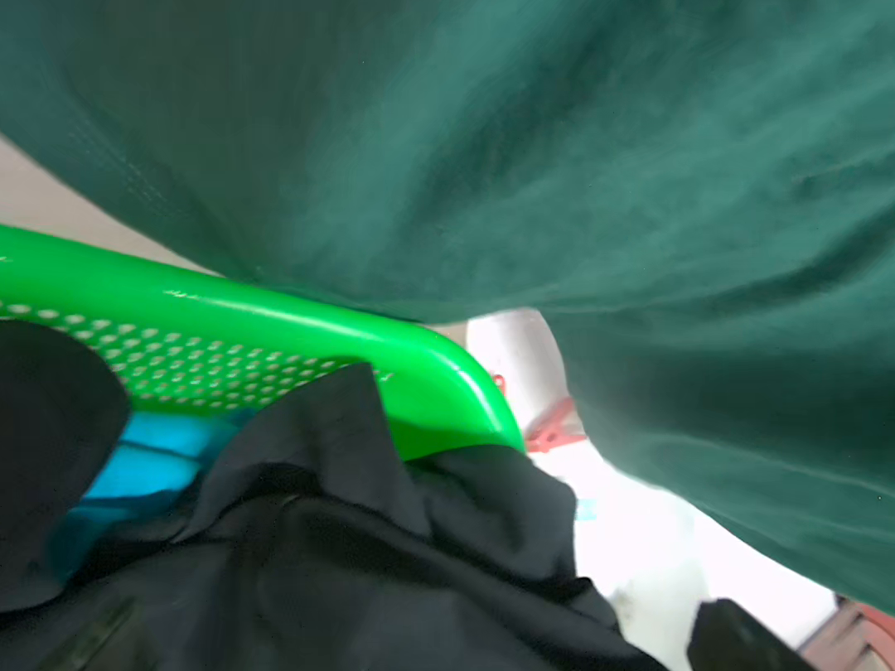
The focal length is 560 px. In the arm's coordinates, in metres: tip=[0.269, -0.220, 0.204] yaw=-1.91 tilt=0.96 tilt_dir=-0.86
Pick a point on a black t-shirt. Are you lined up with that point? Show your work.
Black t-shirt: at (347, 600)
Where the gripper would land, going straight down: (203, 571)
Offset right in the picture ≈ 0.035 m
Offset up in the picture ≈ -0.007 m
Picture right, in the arm's axes = (cos(yaw), sin(yaw)) = (cos(-1.91), sin(-1.91)) = (-0.333, -0.943)
Picture up, in the arm's axes = (-sin(yaw), cos(yaw)) = (0.943, -0.333)
Move = offset right × picture right + offset up × picture up = 0.035 × (-0.333, -0.943) + (-0.007) × (0.943, -0.333) = (-0.018, -0.031) m
New position = tip + move = (0.269, -0.220) + (-0.018, -0.031) = (0.251, -0.251) m
Distance to move = √((-0.018)² + (-0.031)²) = 0.036 m
Lined up (within 0.02 m)? 0.036 ≥ 0.02, so no
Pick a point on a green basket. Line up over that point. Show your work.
Green basket: at (219, 308)
Where the gripper would land, going straight down: (203, 571)
Offset right in the picture ≈ -0.012 m (as if seen from straight overhead; perspective puts the point's pixel right of the landing spot)
Offset up in the picture ≈ 0.077 m
Picture right, in the arm's axes = (cos(yaw), sin(yaw)) = (cos(-1.91), sin(-1.91)) = (-0.333, -0.943)
Picture up, in the arm's axes = (-sin(yaw), cos(yaw)) = (0.943, -0.333)
Move = offset right × picture right + offset up × picture up = -0.012 × (-0.333, -0.943) + 0.077 × (0.943, -0.333) = (0.077, -0.014) m
New position = tip + move = (0.269, -0.220) + (0.077, -0.014) = (0.346, -0.234) m
Distance to move = √(0.077² + (-0.014)²) = 0.078 m
Already lined up (within 0.02 m)? 0.078 ≥ 0.02, so no
